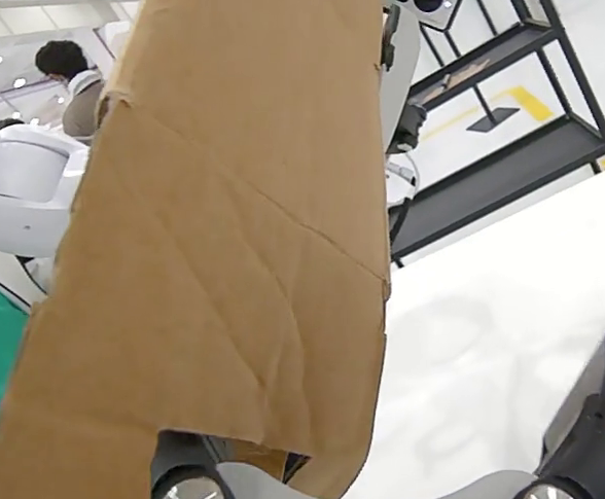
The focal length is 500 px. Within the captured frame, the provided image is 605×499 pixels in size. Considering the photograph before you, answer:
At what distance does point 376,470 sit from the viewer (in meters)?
0.368

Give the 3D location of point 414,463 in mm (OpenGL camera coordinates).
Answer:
(74, -151, -352)

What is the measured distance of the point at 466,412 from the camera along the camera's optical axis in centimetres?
35.7

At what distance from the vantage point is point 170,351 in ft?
0.225

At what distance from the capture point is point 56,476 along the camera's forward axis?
5.9 centimetres

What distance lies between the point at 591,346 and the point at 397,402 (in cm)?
15.7

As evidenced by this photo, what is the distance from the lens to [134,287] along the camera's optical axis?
0.066 m

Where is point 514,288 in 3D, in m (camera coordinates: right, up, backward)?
(0.181, -0.041, -0.420)

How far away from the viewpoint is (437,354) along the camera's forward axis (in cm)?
41.9

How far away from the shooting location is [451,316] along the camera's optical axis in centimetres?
44.6

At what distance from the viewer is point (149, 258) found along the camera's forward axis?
0.067m

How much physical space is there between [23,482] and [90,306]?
0.71 inches

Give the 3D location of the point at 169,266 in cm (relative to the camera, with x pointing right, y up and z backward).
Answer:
(-1.8, -0.3, -6.9)

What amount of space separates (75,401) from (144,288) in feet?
0.046

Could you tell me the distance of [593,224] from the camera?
41.7cm
